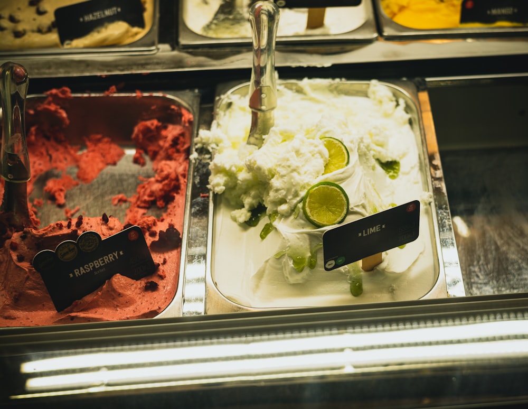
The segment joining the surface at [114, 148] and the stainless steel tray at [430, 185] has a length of 41.7 cm.
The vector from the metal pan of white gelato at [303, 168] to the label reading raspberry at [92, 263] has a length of 23.9 cm.
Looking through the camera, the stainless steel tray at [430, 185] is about 88.9 cm away.
